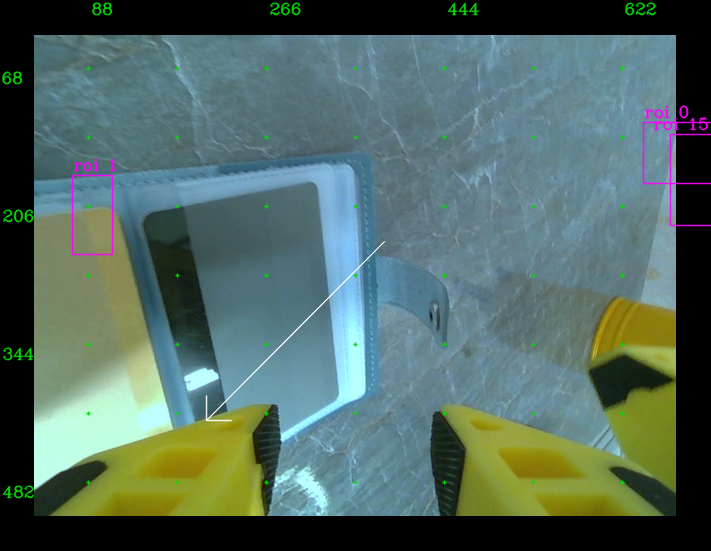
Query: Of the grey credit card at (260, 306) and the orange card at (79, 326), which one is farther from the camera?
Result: That would be the grey credit card.
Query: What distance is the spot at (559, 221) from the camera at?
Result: Its depth is about 27.5 cm.
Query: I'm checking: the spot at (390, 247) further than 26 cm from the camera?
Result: No
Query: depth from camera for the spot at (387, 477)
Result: Its depth is about 21.1 cm.
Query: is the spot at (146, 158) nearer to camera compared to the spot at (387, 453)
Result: Yes
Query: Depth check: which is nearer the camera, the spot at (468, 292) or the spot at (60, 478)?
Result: That would be the spot at (60, 478).
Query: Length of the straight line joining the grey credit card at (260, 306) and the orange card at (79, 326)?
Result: Estimated: 4.8 cm.
